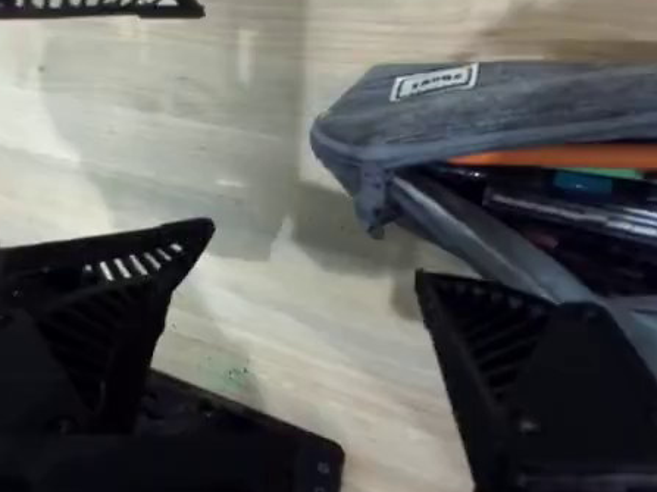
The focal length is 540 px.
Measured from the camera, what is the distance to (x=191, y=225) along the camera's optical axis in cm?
26.0

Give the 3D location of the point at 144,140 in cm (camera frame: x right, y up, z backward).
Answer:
(-12.6, 7.2, -35.8)

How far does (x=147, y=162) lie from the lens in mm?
362

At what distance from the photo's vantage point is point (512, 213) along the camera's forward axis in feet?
0.84

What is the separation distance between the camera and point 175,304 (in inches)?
15.26

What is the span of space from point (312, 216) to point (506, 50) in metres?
0.14

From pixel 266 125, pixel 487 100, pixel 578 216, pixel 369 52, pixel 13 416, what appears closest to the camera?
pixel 13 416

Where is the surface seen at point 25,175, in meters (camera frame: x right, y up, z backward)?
(-0.240, 0.056, -0.409)

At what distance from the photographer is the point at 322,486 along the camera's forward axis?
1.211 ft

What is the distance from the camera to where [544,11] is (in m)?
0.26

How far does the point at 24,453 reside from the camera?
0.10m

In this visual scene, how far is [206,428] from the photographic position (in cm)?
37.8

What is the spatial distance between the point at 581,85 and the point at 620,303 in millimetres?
92

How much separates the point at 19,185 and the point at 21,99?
2.75 inches

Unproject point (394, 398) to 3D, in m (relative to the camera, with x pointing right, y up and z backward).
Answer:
(0.041, -0.096, -0.342)

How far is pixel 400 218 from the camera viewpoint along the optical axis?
0.23 meters

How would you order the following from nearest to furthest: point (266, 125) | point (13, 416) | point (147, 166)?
point (13, 416), point (266, 125), point (147, 166)

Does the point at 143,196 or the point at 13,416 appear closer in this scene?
the point at 13,416

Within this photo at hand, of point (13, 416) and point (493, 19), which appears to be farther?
point (493, 19)

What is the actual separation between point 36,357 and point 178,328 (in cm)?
27.2

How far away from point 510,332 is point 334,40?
0.20 metres

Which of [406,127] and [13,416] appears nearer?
[13,416]

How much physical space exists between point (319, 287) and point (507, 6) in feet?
0.61
